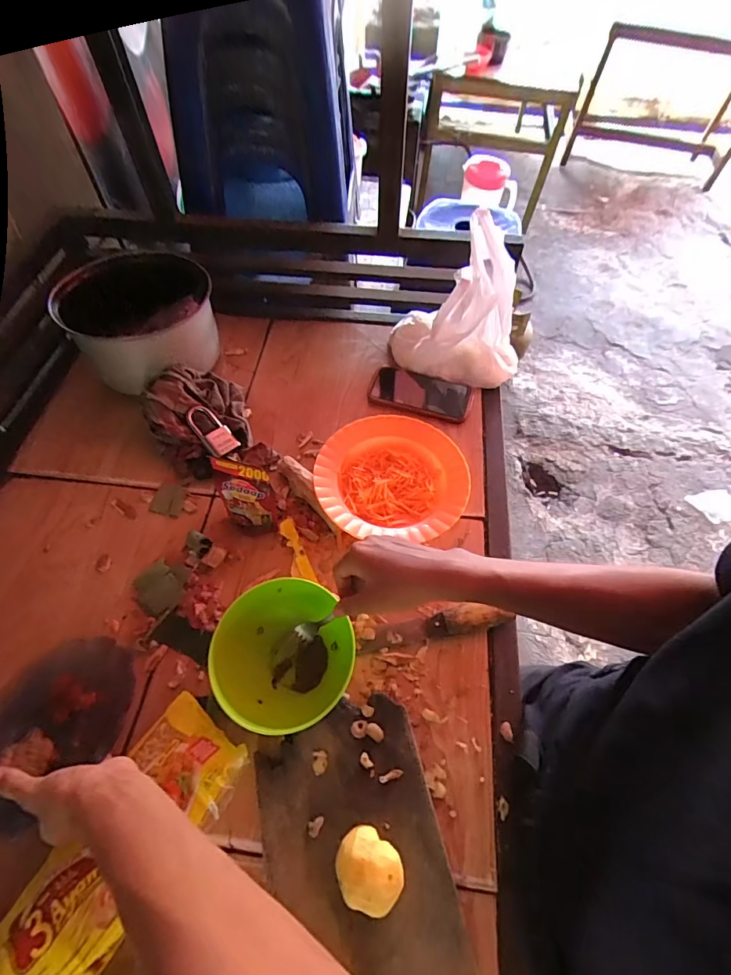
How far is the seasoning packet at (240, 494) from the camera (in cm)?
58.6
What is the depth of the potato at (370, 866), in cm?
39.7
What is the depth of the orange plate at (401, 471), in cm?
63.8
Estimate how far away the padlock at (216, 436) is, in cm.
67.6
